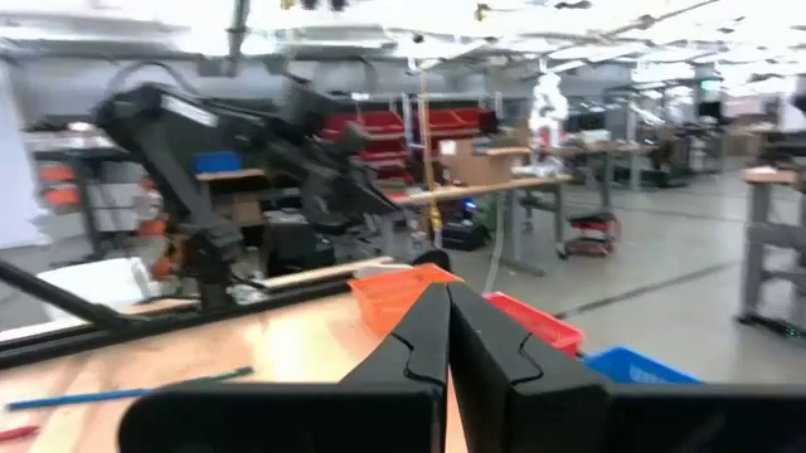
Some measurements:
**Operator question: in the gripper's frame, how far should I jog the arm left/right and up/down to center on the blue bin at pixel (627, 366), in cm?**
right by 19.6 cm, then down by 19.8 cm

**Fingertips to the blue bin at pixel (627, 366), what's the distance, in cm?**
approximately 35.1 cm

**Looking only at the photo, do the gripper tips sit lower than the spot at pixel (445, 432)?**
no

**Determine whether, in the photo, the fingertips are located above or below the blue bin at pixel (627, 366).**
above

